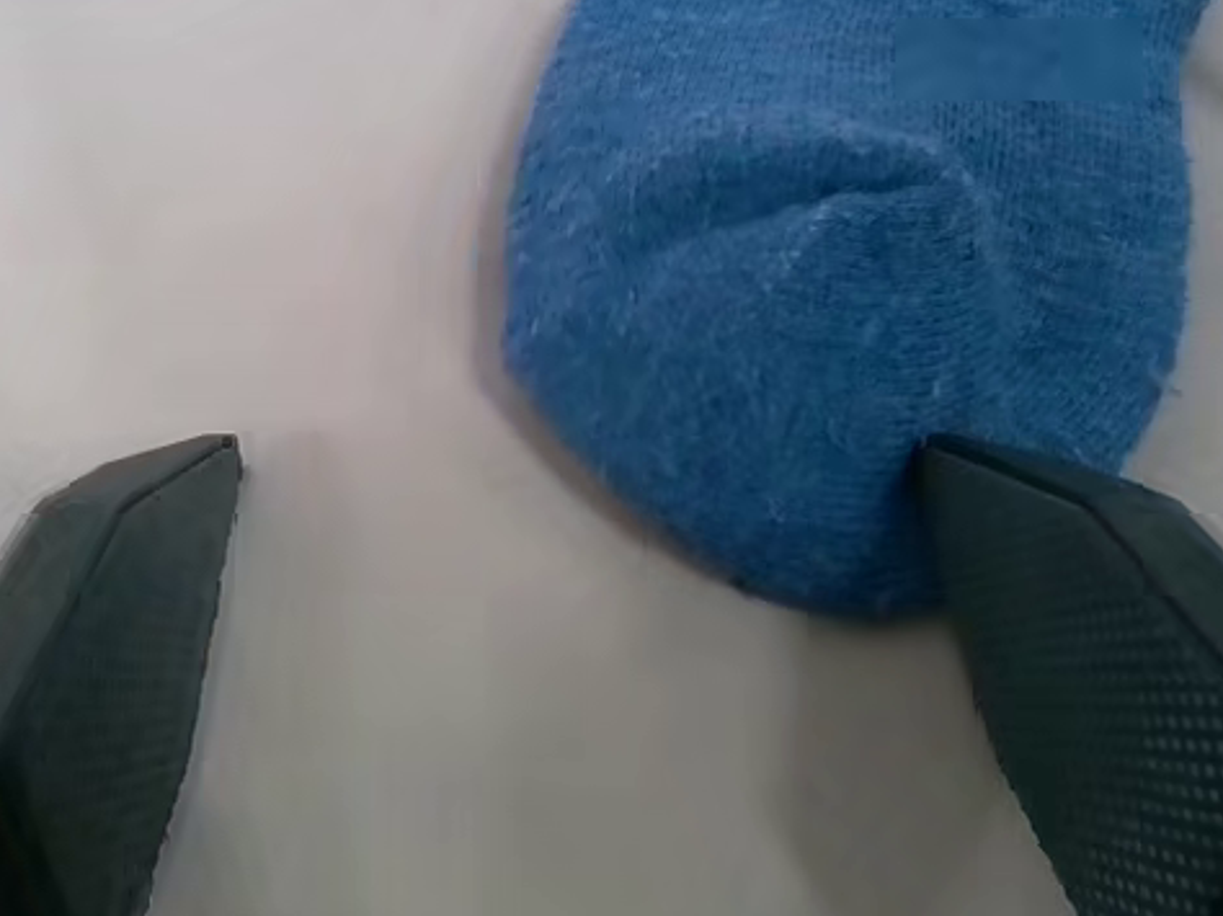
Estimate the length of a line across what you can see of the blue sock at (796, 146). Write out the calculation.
Actual size: about 7.2 cm
Endpoints: (539, 93), (1186, 226)
Size in the image = sqrt((1186 - 539)^2 + (226 - 93)^2) = 661 px
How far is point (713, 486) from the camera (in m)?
0.093
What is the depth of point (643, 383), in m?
0.094
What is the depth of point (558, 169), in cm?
10.6
